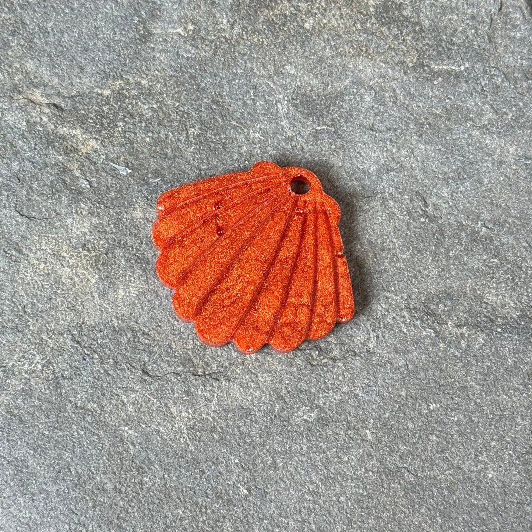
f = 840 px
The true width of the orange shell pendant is 0.035 m.
